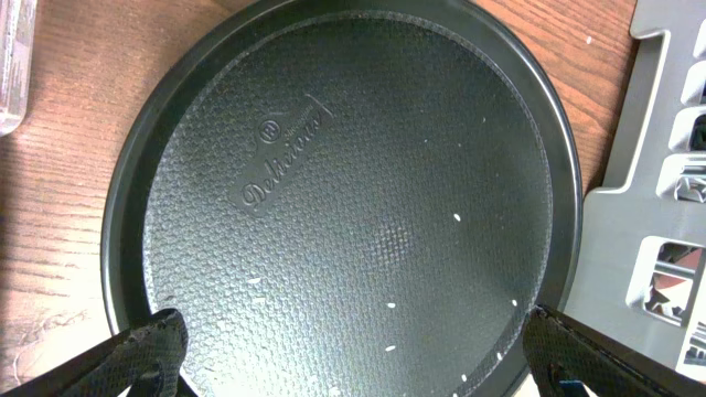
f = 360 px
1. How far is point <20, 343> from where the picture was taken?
Estimated at 7.5 inches.
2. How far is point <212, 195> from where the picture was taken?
Estimated at 8.6 inches.
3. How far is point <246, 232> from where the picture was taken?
Estimated at 8.9 inches.
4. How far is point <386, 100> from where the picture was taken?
Estimated at 10.0 inches.
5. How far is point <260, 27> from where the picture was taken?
Estimated at 8.2 inches.
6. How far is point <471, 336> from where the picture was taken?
Estimated at 12.1 inches.
